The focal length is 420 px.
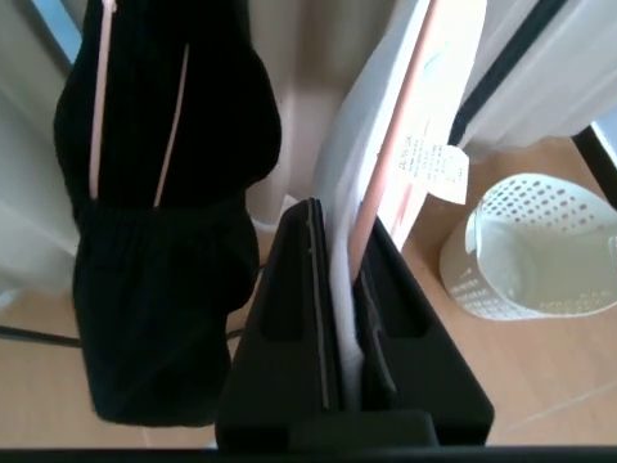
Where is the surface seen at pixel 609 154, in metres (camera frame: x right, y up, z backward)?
(1.022, 0.260, -1.428)

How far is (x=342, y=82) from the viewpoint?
773 mm

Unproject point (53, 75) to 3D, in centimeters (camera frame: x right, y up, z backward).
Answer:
(-32.0, 19.6, -51.1)

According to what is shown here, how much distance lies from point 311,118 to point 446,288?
73.3cm

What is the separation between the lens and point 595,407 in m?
1.23

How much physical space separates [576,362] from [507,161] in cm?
68.0

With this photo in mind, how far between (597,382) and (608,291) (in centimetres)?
38.2

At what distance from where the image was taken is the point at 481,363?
4.151 ft

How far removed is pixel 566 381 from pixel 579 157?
77.8 centimetres

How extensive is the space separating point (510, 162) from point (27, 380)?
1.69 metres

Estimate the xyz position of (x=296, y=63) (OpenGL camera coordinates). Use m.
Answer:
(-0.021, 0.287, -0.712)

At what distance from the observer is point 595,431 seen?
120.9cm

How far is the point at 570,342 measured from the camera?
130.1 cm

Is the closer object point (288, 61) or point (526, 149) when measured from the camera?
point (288, 61)

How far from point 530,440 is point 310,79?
116.2 cm

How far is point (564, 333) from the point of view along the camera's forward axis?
4.299 ft

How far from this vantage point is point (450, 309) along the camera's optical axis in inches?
51.71

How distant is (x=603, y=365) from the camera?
1.28m

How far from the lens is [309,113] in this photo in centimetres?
86.3
